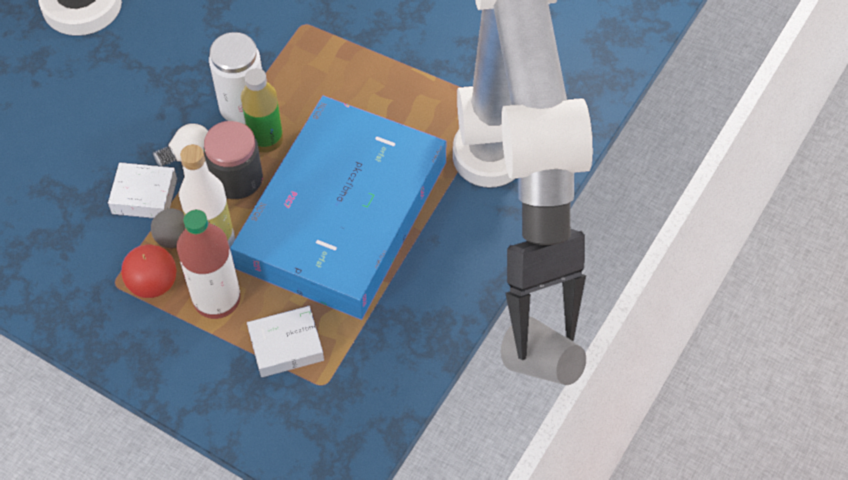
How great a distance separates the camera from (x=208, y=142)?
78.62 inches

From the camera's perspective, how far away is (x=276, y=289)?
198.8 centimetres

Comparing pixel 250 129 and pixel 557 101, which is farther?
pixel 250 129

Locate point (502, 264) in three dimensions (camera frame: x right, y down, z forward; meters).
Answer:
(0.112, 0.035, 2.008)

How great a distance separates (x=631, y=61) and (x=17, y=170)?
950mm

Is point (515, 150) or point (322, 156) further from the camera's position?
point (322, 156)

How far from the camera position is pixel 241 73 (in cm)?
203.1

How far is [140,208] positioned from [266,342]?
29.3 centimetres

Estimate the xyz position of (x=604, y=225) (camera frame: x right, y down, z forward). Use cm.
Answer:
(36.8, -3.0, 286.7)

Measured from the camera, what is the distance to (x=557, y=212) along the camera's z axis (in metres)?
1.591

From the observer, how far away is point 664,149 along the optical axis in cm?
296.3

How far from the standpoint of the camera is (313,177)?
6.614 ft

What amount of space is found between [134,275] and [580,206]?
120.6 cm

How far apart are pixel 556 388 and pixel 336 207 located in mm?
852

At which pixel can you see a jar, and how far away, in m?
(232, 71), 2.023 m

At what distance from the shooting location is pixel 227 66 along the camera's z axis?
2.017 meters

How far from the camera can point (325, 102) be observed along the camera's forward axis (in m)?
2.085
